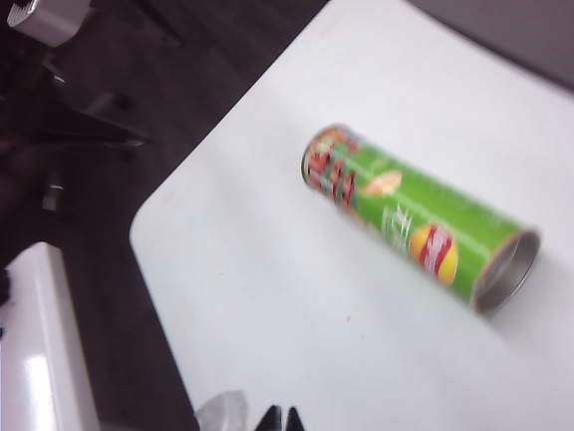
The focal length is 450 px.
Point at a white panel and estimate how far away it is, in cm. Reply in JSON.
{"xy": [40, 380], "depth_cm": 47.4}
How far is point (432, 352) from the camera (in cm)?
34.9
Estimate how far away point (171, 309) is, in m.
0.522
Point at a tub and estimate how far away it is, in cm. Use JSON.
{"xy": [419, 215], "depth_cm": 33.1}
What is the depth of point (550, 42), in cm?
41.3
